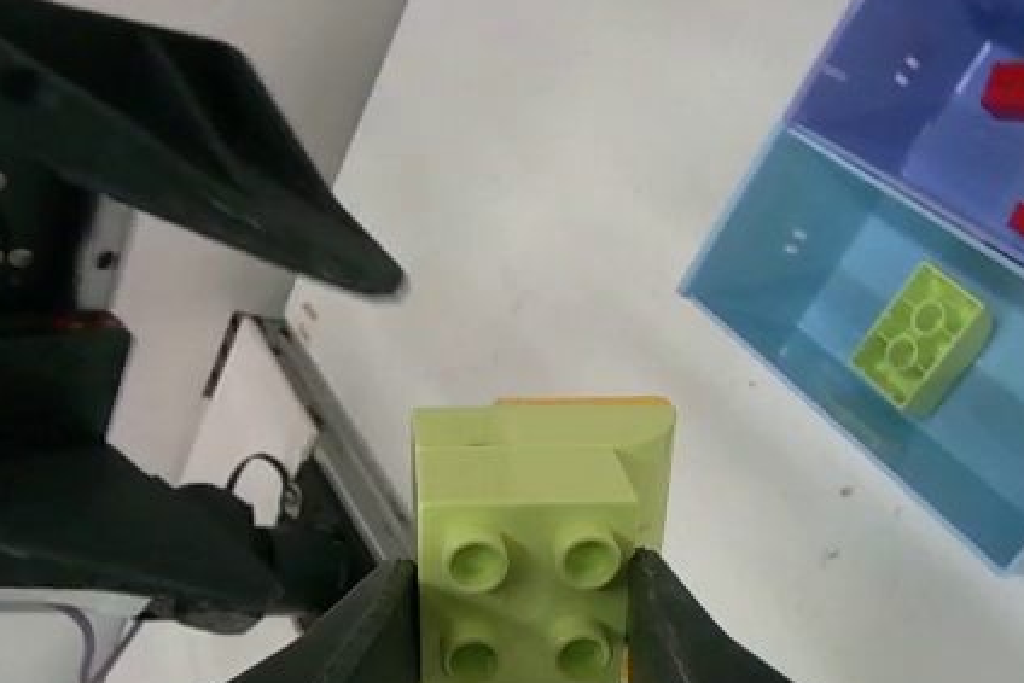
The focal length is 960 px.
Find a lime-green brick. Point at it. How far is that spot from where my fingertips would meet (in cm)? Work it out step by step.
Where the fingertips would meet: at (526, 574), depth ≈ 14.9 cm
Lime-green brick: at (928, 334), depth ≈ 34.6 cm
Forward = object depth - fingertip depth = 34.6 - 14.9 = 19.7 cm
Right of the fingertips ≈ 13.9 cm
Down from the fingertips ≈ -6.2 cm
Distance = √(forward² + right² + down²) = √(19.7² + 13.9² + (-6.2)²) = 24.9 cm
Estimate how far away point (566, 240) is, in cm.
54.4
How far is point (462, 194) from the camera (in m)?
0.628
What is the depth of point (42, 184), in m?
0.227
